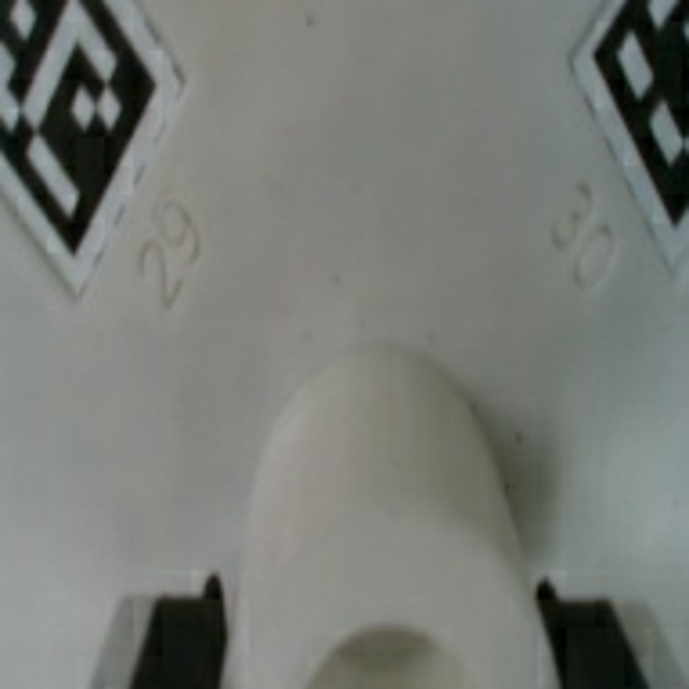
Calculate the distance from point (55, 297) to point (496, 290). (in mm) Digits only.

66

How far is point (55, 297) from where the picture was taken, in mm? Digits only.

86

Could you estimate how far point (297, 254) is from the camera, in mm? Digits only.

85

